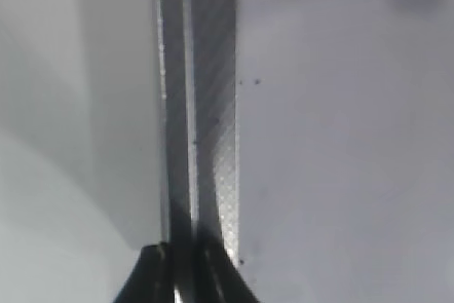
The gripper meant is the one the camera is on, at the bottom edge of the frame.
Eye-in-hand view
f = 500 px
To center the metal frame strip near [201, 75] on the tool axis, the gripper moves 0 inches right and 2 inches up.
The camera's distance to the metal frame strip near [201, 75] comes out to 4 inches.
